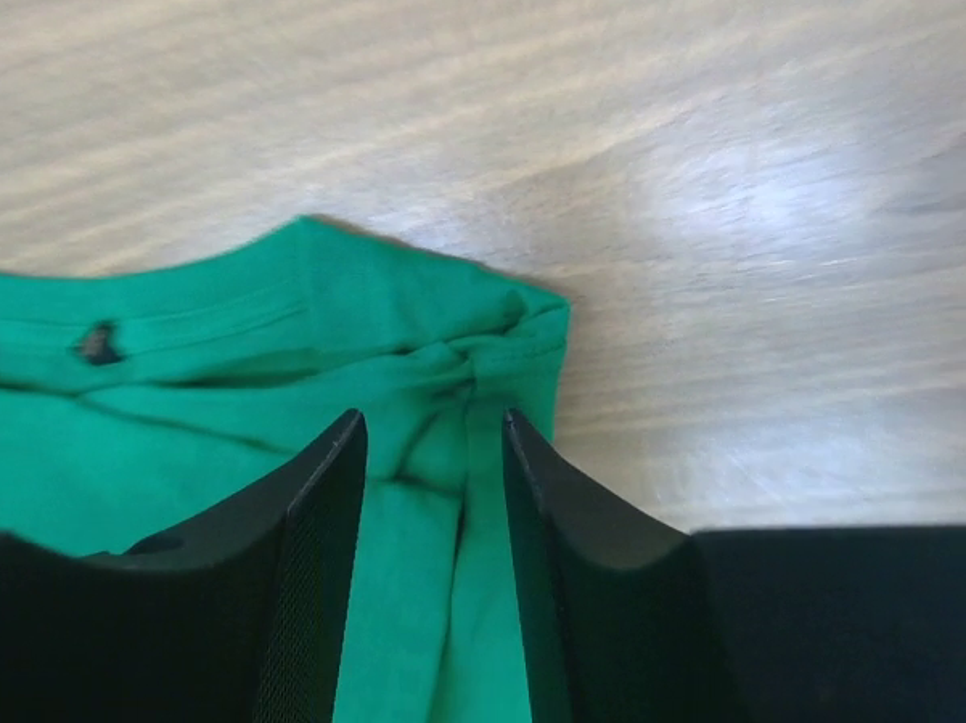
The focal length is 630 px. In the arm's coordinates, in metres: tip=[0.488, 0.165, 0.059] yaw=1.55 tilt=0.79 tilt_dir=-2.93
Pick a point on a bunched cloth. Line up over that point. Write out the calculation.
Bunched cloth: pixel (468, 371)
Spot straight below the gripper: (458, 399)
Error right in the image ~ 0.003 m
Error up in the image ~ 0.008 m
Image right, in the arm's axes = (cos(yaw), sin(yaw)) = (cos(1.55), sin(1.55)) = (0.021, 1.000)
Image up, in the arm's axes = (-sin(yaw), cos(yaw)) = (-1.000, 0.021)
Move = error right * image right + error up * image up = 0.003 * (0.021, 1.000) + 0.008 * (-1.000, 0.021) = (-0.008, 0.003) m
New position = tip + move = (0.488, 0.165) + (-0.008, 0.003) = (0.480, 0.168) m
Length of the move = sqrt((-0.008)**2 + 0.003**2) = 0.009 m
Lined up already (within 0.02 m)? 0.009 < 0.02, so yes
